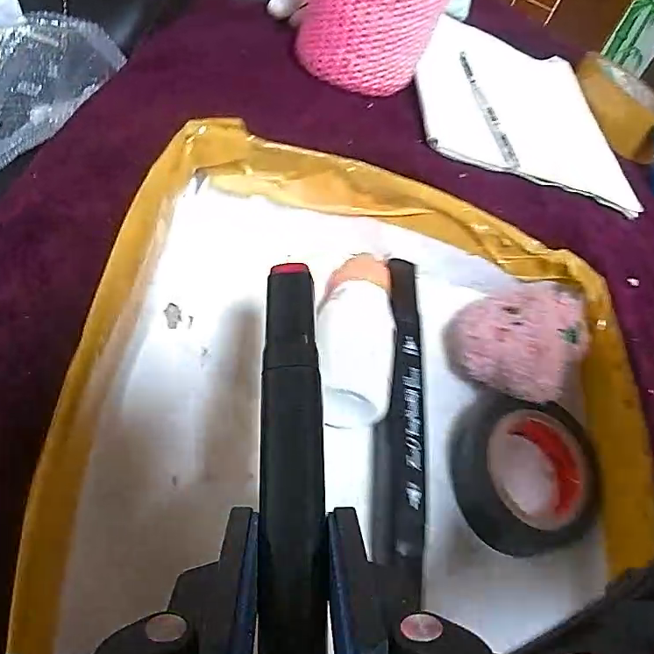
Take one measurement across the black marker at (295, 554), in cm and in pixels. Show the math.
Actual span ≈ 1.3 cm
Edges: (259, 554), (321, 554)
Span in pixels = 321 − 259 = 62 px
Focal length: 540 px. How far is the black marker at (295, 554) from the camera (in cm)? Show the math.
Depth = focal length × actual span / span in pixels = 540 × 1.3 / 62 = 11.3 cm
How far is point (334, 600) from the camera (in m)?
0.10
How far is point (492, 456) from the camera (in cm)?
17.4
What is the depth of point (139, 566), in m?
0.14
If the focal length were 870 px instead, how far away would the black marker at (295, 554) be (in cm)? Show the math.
Depth = focal length × actual span / span in pixels = 870 × 1.3 / 62 = 18.2 cm
